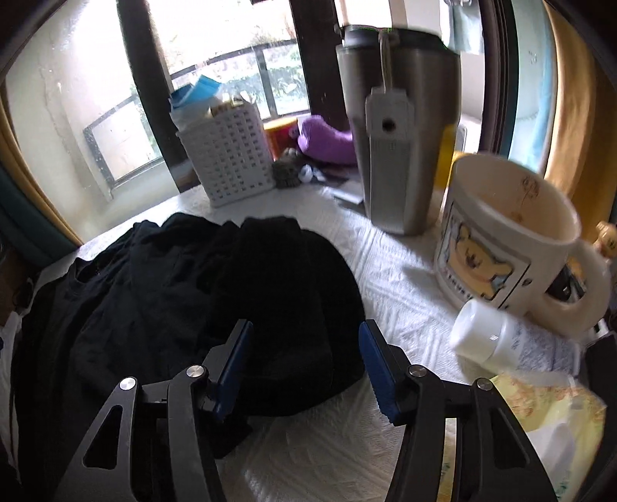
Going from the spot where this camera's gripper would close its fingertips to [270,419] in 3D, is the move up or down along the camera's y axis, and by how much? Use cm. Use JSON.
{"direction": "down", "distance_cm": 5.8}

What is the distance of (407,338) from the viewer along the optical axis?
0.141 meters

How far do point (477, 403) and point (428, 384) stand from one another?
0.020 metres

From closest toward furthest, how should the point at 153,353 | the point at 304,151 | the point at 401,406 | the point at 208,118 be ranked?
the point at 401,406 < the point at 153,353 < the point at 208,118 < the point at 304,151

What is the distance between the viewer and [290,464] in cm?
9.8

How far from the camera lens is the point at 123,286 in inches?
8.35

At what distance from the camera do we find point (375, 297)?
167 millimetres

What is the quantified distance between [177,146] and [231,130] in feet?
0.755

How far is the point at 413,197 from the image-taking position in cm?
15.7

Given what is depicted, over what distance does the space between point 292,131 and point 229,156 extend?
0.116 meters

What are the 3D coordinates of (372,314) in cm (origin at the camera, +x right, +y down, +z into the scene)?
(4.7, 3.6, 15.9)

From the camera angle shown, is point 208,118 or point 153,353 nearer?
point 153,353

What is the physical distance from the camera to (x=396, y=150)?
12.9 cm

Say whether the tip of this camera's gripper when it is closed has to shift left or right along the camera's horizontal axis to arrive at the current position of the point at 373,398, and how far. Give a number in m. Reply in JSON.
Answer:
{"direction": "right", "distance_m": 0.039}

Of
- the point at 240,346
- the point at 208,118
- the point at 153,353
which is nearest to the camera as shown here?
the point at 240,346

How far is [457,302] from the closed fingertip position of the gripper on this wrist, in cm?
10.6

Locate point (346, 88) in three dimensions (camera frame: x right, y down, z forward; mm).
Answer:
(29, -122, 133)

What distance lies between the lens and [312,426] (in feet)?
0.372

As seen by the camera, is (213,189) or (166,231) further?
(213,189)

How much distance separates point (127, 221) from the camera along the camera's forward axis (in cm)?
35.0

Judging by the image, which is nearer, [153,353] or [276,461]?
[276,461]

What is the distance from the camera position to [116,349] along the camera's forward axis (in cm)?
15.1

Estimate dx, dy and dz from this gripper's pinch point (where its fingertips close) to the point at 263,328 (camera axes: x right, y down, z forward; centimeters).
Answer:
(-2.4, 0.1, 0.0)

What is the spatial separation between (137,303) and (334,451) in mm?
210

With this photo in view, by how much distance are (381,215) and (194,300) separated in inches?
6.60

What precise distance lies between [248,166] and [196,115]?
9.1cm

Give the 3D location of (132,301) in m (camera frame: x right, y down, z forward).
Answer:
(-0.174, 0.040, 0.192)
